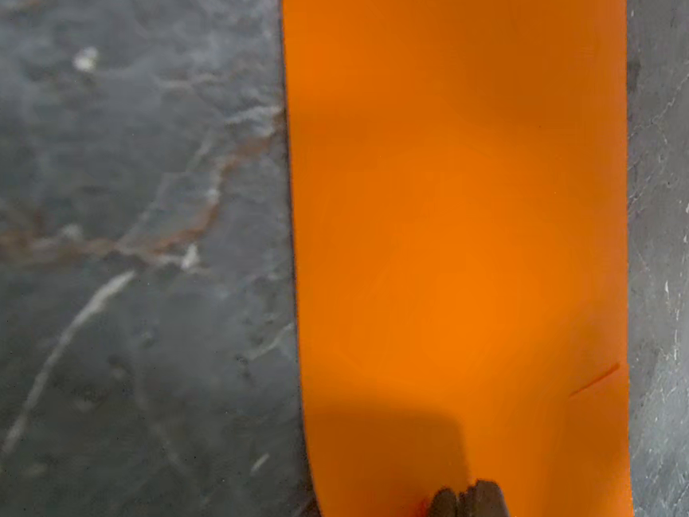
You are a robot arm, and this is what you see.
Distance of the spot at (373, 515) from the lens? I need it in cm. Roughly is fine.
9 centimetres

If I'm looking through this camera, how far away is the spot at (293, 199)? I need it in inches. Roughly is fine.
3 inches

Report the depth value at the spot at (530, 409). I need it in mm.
111 millimetres

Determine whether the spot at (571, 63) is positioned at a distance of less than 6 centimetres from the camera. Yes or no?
No

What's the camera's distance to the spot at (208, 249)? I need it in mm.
68 millimetres

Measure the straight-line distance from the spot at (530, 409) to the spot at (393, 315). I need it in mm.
46 millimetres

